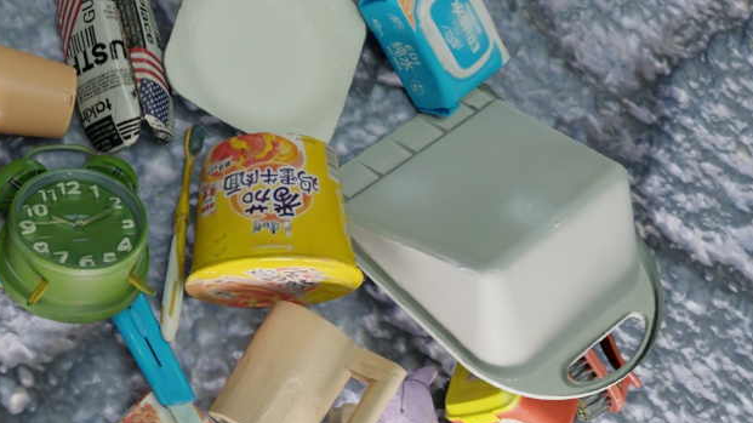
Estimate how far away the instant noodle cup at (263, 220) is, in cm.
87.4
